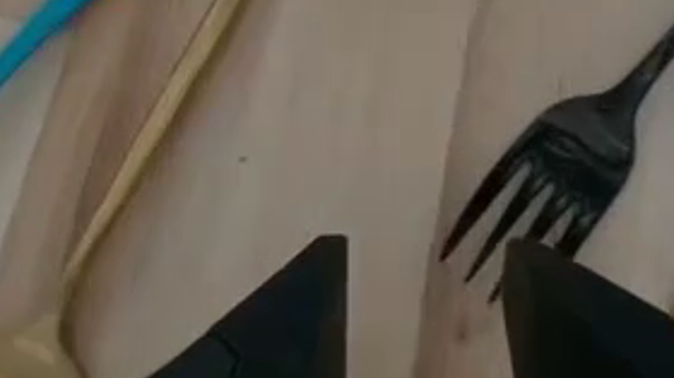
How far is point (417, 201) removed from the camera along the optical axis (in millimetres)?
179

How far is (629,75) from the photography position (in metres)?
0.19

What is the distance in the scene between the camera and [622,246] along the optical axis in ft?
0.59

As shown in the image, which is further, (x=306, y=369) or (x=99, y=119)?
(x=99, y=119)

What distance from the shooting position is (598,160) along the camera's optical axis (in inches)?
7.17

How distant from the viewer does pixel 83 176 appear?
0.18m

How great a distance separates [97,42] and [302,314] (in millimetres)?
128

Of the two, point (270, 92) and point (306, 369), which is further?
point (270, 92)

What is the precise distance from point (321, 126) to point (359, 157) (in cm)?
1.2

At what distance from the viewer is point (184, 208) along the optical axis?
177mm

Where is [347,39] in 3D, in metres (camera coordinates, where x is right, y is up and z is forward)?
(0.003, 0.036, 0.188)

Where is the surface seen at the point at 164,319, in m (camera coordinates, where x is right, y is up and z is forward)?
(-0.037, -0.028, 0.172)

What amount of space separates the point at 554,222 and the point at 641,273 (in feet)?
0.07

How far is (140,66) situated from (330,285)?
11.3 centimetres

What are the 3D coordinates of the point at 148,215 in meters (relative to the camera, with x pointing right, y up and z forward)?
(-0.042, -0.006, 0.177)

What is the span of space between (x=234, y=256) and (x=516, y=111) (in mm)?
74

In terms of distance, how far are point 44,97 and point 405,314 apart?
0.10m

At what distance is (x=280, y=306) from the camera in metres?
0.08

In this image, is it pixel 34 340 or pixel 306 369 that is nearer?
pixel 306 369

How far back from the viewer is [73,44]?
185 mm

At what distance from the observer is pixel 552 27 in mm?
191
